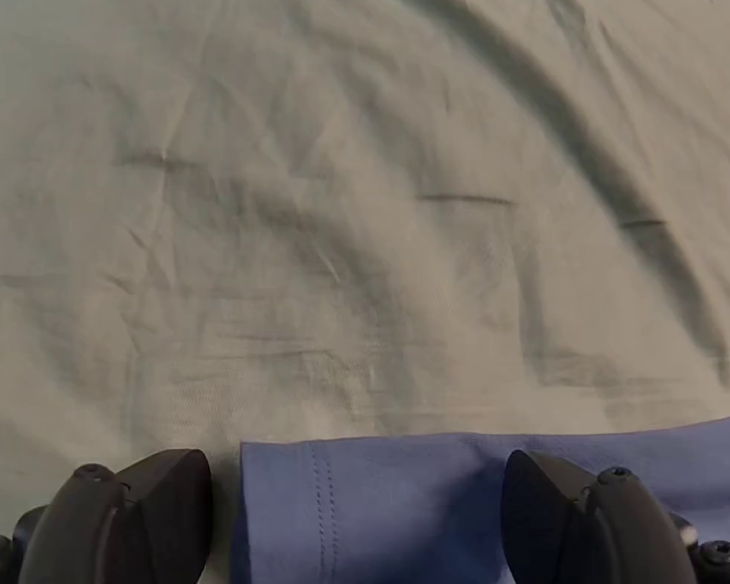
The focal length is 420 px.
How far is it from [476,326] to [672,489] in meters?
0.10

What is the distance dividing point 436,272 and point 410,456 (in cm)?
5.3

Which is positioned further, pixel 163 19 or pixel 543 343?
pixel 163 19

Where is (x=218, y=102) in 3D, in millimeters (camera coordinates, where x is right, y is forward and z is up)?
(-54, 140, 70)

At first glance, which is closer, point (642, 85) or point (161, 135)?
point (161, 135)

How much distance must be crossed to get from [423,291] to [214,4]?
0.17 meters

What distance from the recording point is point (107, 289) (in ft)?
0.36

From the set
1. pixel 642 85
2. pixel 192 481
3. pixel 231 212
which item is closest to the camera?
pixel 192 481

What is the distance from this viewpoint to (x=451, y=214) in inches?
5.16

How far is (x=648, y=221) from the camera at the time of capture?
14.0cm

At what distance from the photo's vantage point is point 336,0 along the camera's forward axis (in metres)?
0.17

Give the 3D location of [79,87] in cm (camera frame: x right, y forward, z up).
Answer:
(-12.2, 14.0, 8.6)

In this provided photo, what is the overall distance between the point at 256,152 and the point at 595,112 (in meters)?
0.15

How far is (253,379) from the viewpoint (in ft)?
0.35

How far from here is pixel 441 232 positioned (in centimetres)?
12.8

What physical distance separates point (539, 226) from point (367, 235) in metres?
0.06

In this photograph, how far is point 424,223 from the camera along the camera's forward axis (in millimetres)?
129

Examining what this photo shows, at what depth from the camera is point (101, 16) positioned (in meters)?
0.16

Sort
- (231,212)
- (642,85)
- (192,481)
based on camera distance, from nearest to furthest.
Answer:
(192,481)
(231,212)
(642,85)

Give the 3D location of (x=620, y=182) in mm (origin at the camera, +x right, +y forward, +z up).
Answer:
(102, 145, 42)

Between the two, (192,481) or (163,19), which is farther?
(163,19)

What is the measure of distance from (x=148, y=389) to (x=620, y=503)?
0.378ft

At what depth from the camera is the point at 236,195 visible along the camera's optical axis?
12.6 cm
